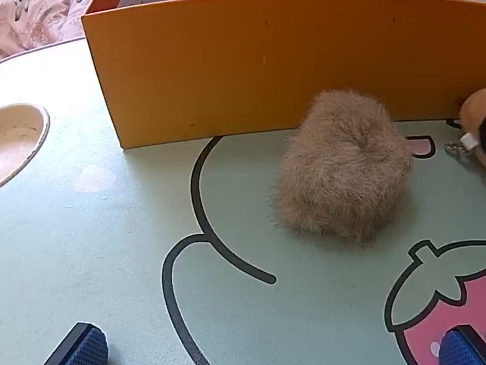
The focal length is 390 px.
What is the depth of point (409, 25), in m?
0.14
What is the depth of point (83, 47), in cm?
23.9
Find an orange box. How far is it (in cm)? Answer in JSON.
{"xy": [217, 65], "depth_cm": 14.3}
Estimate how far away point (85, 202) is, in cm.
14.9
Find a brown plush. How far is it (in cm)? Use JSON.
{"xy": [346, 166], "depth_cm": 12.2}
